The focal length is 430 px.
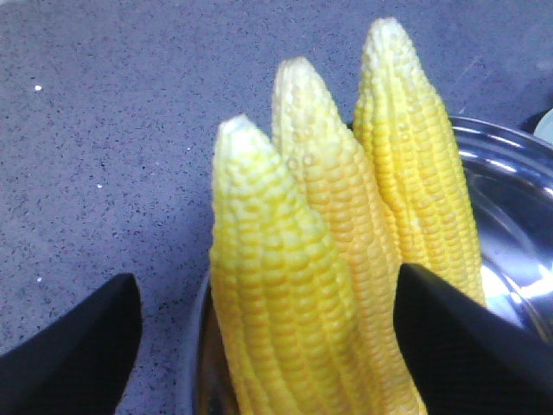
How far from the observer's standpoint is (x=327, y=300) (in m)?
0.126

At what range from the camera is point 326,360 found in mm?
127

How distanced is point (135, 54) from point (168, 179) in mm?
134

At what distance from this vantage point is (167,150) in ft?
1.140

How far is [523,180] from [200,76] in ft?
0.893

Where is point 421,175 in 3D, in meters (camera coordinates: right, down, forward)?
(0.064, -0.006, 0.180)

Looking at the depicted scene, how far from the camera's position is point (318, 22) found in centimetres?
45.5

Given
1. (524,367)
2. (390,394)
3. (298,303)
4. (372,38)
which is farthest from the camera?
(372,38)

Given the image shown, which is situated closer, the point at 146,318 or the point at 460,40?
the point at 146,318

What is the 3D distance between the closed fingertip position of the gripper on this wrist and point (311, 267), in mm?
15

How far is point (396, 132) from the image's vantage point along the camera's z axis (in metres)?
0.177

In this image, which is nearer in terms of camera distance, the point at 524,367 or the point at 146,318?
the point at 524,367

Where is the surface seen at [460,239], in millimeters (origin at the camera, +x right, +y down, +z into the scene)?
(84, 22, 190)

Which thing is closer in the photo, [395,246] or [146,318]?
[395,246]

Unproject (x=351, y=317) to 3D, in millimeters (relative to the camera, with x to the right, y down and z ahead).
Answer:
(26, 39, 131)

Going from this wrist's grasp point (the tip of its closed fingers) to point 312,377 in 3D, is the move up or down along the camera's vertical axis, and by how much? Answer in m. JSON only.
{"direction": "down", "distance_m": 0.025}

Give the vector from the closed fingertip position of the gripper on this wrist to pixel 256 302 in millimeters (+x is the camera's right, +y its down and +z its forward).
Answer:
(-3, 1, 1)

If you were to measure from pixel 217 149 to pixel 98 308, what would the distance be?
0.051m

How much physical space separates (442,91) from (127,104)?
30.2cm

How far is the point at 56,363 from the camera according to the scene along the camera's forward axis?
74 millimetres

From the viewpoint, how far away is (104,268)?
295mm

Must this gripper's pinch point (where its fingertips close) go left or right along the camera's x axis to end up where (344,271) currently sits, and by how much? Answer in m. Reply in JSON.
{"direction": "right", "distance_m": 0.024}

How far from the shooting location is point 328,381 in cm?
12.8

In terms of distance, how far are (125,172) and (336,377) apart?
25.0cm

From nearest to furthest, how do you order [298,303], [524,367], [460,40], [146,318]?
1. [524,367]
2. [298,303]
3. [146,318]
4. [460,40]

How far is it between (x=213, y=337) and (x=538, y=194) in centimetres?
18.2

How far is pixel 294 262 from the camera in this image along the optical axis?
0.121 m
